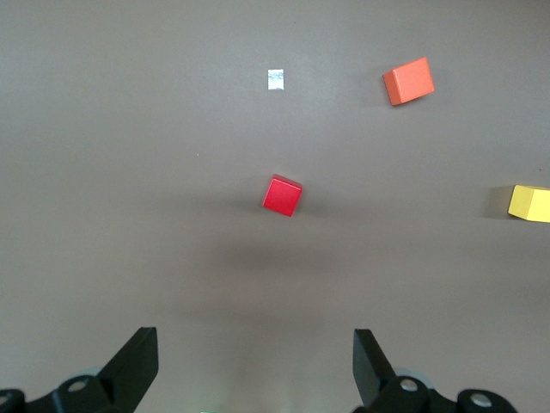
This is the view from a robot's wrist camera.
**Question:** What distance separates the red block located at (284, 194) from the camera in inches? Digits only.
**Answer:** 20

**Question:** How should I move — left/right, up/down — so the gripper aims at the red block located at (284, 194) in inches? Digits only. Use signs: + is right and up.
**Answer:** (1, 2)

